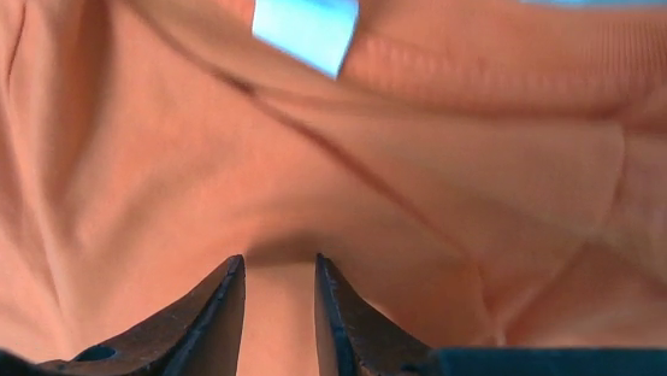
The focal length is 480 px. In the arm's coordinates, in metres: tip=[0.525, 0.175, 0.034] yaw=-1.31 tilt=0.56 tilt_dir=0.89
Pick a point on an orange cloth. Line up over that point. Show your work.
Orange cloth: pixel (479, 170)
Where the gripper would land: (284, 257)
Gap right in the picture: about 0.054 m
Gap up in the picture: about 0.036 m
Picture right, in the arm's axes = (cos(yaw), sin(yaw)) = (cos(-1.31), sin(-1.31)) = (0.258, -0.966)
Picture up, in the arm's axes = (-sin(yaw), cos(yaw)) = (0.966, 0.258)
Move = gap right * picture right + gap up * picture up = 0.054 * (0.258, -0.966) + 0.036 * (0.966, 0.258) = (0.049, -0.043) m
New position = tip + move = (0.525, 0.175) + (0.049, -0.043) = (0.574, 0.132) m
Distance to move = sqrt(0.049^2 + (-0.043)^2) = 0.065 m
Lined up to begin with (within 0.02 m)? 0.065 >= 0.02, so no
